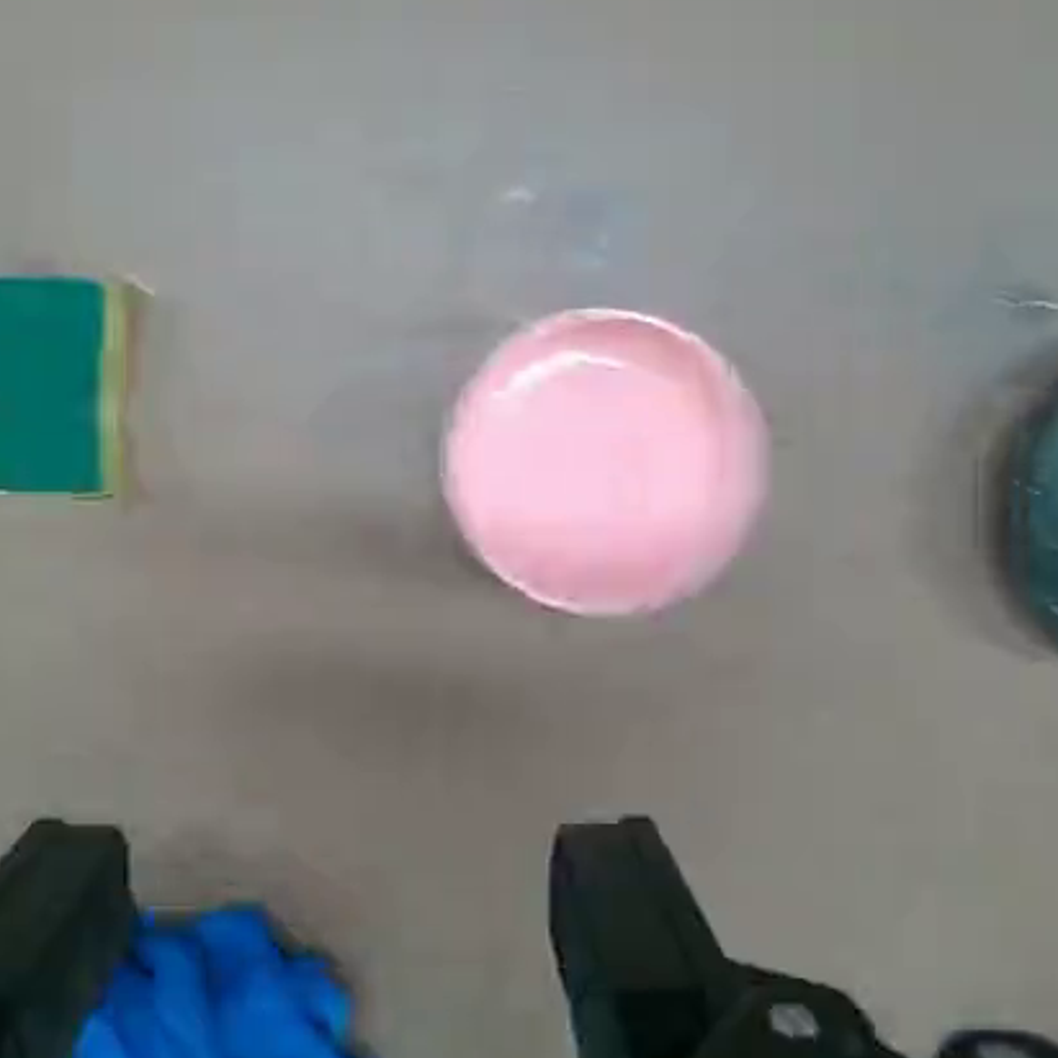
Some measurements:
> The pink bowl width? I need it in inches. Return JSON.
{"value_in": 5.8}
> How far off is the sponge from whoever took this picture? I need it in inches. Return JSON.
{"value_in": 18.3}
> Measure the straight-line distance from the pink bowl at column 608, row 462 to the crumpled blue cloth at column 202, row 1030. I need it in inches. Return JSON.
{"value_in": 13.6}
